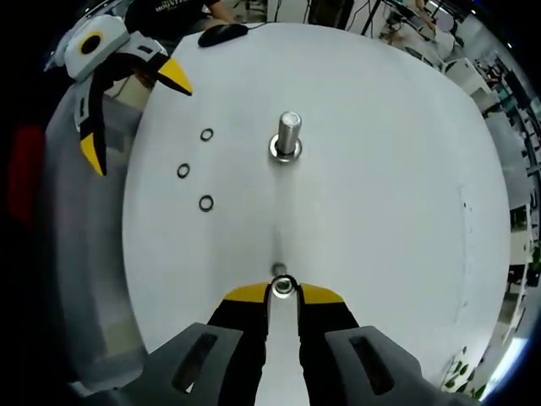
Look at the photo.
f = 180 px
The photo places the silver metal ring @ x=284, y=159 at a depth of 186 mm.
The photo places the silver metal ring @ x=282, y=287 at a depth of 127 mm.
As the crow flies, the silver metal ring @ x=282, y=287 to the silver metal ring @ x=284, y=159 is 126 mm.
